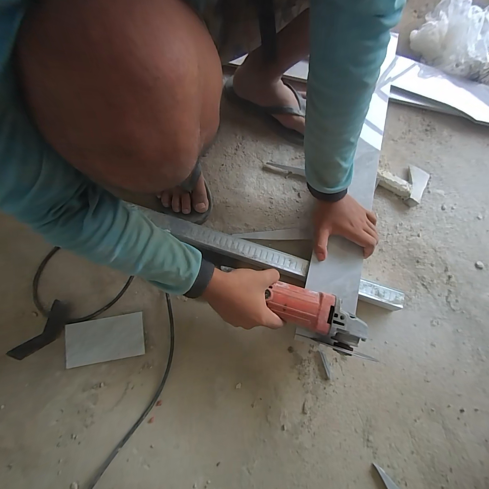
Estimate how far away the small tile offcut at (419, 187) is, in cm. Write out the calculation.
Edge pixels: (420, 168), (410, 198)
Physical size ≈ 7.4 cm
Size in the image = √((420 − 410)² + (198 − 168)²) = 32 px
Focal length ≈ 240 px
Distance from the camera = focal length × physical size / size in the image = 240 × 7.4 / 32 = 55.5 cm
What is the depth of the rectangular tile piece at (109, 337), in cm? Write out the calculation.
Edge pixels: (65, 348), (144, 333)
Physical size ≈ 15.4 cm
Size in the image = √((144 − 65)² + (348 − 333)²) = 80 px
Distance from the camera = focal length × physical size / size in the image = 240 × 15.4 / 80 = 46.2 cm
